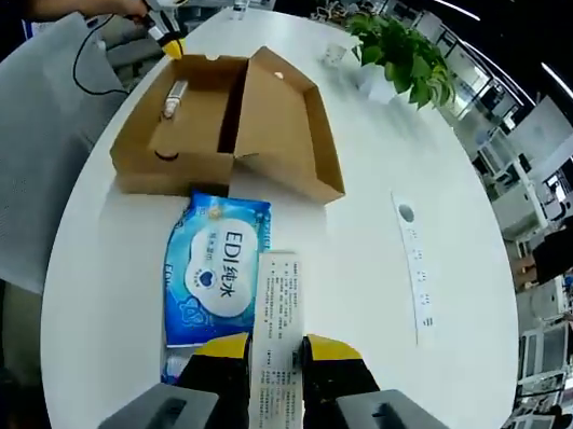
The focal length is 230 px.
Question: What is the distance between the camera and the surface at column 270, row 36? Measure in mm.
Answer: 733 mm from the camera.

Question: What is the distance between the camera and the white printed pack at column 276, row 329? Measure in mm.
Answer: 108 mm from the camera.

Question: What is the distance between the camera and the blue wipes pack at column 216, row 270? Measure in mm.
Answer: 227 mm from the camera.

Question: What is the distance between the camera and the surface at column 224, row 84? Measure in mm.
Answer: 419 mm from the camera.

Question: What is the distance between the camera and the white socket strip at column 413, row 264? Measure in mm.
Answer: 357 mm from the camera.

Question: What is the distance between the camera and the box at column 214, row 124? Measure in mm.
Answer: 374 mm from the camera.

